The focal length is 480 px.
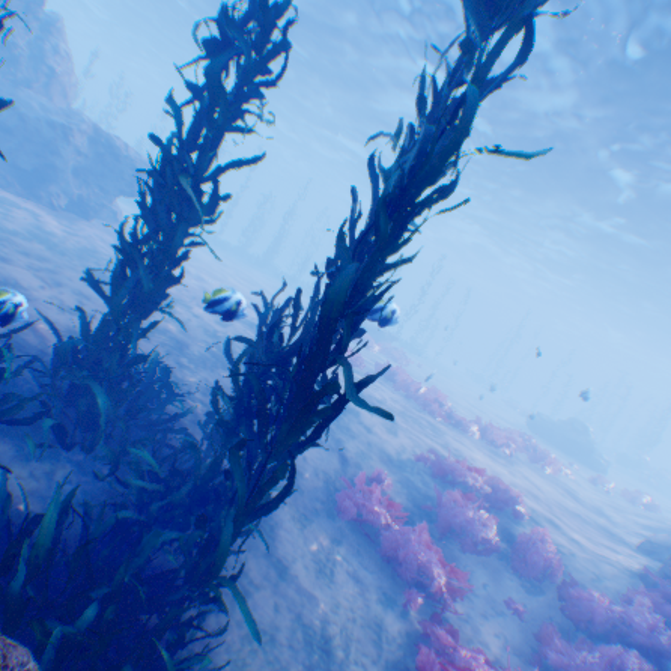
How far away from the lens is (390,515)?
878 centimetres

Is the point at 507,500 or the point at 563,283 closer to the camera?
the point at 507,500

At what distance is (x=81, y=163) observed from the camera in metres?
16.9

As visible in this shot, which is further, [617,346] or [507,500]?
[617,346]

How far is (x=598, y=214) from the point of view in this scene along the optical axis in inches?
1093

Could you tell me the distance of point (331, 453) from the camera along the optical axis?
985cm

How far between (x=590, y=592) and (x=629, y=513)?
10221 mm

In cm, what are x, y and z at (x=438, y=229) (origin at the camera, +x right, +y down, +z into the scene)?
(1173, -1179, 5560)

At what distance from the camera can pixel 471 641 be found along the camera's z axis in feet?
23.8

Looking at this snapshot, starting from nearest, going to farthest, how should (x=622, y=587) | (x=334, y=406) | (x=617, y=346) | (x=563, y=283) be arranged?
1. (x=334, y=406)
2. (x=622, y=587)
3. (x=563, y=283)
4. (x=617, y=346)

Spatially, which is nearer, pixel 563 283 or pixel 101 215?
pixel 101 215

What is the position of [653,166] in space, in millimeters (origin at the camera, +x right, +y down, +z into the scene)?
(13050, -6839, 20215)

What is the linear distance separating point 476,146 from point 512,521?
76.3 feet

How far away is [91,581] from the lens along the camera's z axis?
4.22m

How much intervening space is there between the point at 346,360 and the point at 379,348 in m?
21.2

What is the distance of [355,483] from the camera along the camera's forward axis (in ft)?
29.2

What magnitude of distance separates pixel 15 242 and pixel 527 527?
41.8 feet

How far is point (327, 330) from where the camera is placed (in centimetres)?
415

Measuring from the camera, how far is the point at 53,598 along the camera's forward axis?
3.83 m

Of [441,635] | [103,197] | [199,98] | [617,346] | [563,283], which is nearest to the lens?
[199,98]

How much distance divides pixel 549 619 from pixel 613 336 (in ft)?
199

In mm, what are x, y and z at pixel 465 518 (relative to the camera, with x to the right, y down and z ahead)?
(2693, 3812, 9702)

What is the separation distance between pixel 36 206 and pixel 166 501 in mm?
13338
